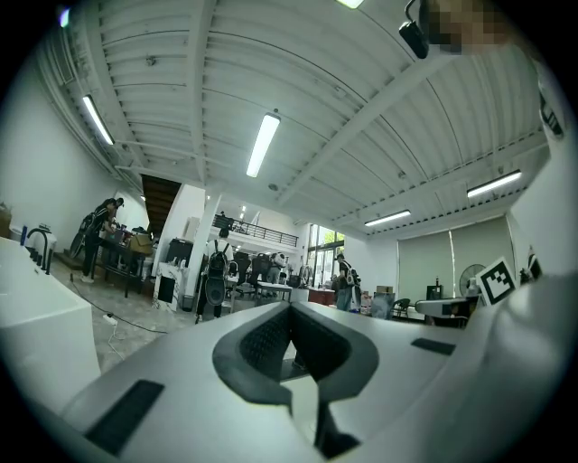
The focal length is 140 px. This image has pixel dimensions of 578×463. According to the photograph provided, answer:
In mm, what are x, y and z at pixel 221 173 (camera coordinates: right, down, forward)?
(-1610, -1438, 2959)

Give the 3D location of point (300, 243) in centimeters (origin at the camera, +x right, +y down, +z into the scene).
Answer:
(50.3, 47.3, 572.1)

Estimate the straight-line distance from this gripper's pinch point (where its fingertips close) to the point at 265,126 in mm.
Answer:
1883

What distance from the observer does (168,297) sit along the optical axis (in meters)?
1.895

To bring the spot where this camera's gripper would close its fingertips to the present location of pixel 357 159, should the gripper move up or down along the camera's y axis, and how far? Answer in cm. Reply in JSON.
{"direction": "up", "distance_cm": 129.8}

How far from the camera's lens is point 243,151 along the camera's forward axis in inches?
89.39

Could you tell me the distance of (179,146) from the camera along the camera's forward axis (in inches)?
84.40

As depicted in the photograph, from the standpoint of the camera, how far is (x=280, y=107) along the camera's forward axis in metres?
1.413

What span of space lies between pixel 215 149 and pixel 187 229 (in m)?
3.060

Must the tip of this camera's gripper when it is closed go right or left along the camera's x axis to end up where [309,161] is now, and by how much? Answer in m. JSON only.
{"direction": "right", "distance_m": 0.373}

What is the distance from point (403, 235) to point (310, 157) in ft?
13.607

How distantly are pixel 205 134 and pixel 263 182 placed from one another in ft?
5.304

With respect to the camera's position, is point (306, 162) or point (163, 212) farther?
point (163, 212)

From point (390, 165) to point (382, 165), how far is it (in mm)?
145

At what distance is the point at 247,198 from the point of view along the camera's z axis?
352.6 centimetres

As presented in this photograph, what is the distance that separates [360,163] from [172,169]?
435.6 centimetres

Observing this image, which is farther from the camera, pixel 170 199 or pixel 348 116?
pixel 170 199

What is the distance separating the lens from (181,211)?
325.8 cm

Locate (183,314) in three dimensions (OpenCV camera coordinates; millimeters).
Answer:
(-2012, 1575, 2011)

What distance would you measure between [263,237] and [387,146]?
4819 mm

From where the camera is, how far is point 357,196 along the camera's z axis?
302.3 centimetres

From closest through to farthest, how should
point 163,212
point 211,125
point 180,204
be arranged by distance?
point 211,125, point 180,204, point 163,212

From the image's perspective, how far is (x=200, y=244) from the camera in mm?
2796

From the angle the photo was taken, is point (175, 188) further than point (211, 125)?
Yes

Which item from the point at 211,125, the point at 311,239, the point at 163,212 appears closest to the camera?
the point at 211,125

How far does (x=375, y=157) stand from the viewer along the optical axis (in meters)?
1.877

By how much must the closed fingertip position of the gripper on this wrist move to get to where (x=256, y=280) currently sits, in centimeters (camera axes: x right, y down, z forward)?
(-84.0, 122.7, 334.7)
